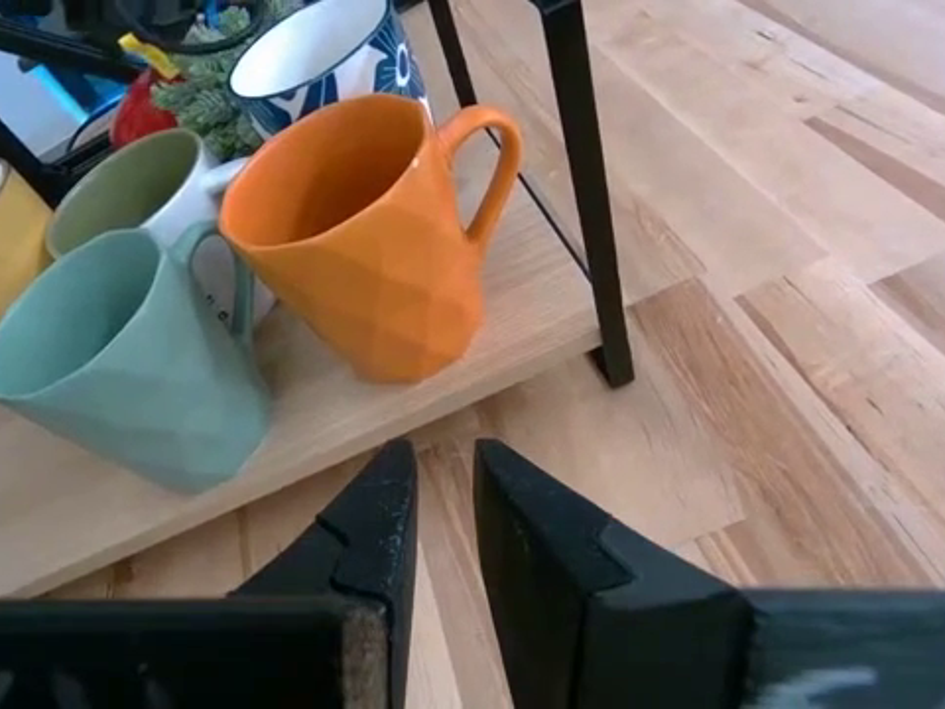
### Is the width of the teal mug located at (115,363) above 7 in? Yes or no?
No.

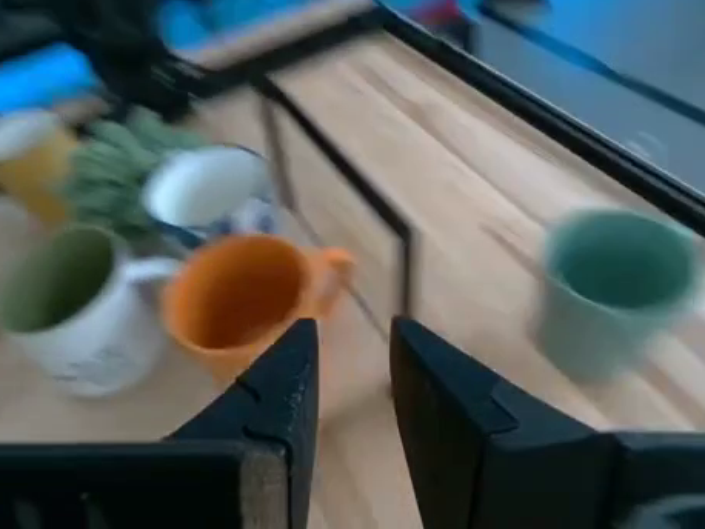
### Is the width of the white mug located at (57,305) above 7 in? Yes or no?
No.

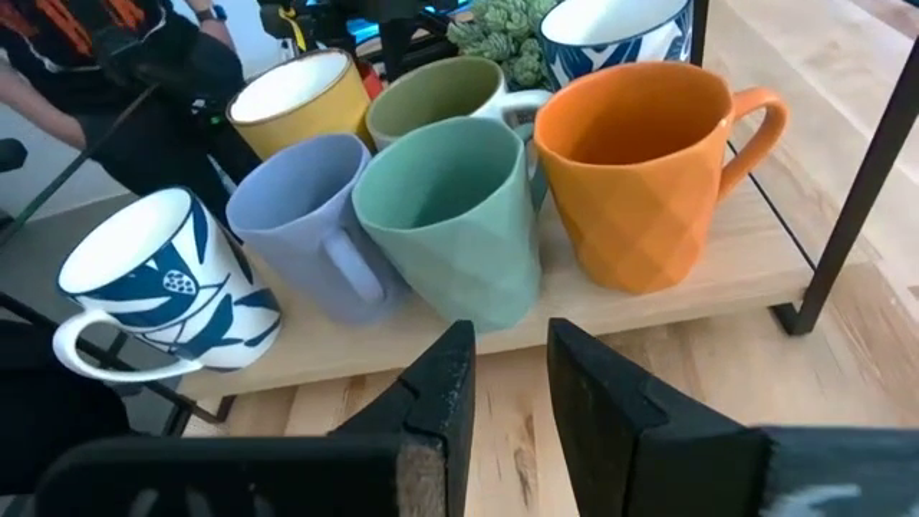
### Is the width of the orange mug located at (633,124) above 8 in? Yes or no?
No.

